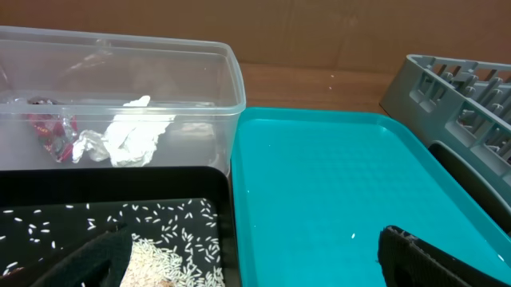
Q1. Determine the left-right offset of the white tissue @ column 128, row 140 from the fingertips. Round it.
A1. left 12 cm

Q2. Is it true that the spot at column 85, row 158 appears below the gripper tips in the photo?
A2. no

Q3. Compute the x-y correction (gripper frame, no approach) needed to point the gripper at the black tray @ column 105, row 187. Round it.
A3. left 15 cm, then down 8 cm

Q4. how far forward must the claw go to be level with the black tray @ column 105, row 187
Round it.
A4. 14 cm

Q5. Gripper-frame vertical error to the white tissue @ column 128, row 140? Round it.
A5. down 4 cm

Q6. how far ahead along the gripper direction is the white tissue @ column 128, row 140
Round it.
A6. 16 cm

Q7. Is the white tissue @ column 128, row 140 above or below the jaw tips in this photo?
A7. above

